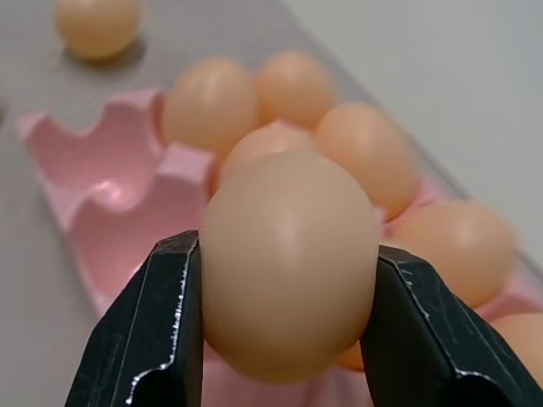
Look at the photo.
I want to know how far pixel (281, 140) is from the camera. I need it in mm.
162 millimeters

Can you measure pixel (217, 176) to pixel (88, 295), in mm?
63 millimeters

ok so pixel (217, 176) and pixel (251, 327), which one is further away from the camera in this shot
pixel (217, 176)

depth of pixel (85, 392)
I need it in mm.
57 millimeters

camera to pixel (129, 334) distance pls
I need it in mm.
63 millimeters

